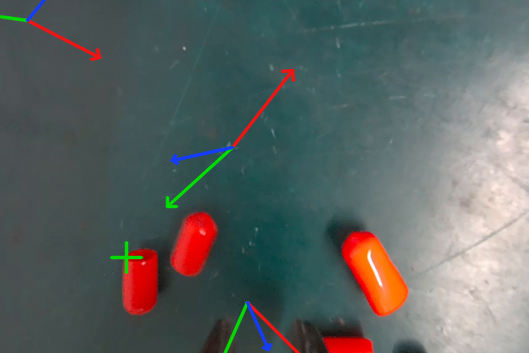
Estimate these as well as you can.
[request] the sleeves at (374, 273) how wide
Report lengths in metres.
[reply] 0.012 metres
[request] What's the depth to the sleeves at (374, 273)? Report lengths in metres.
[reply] 0.091 metres
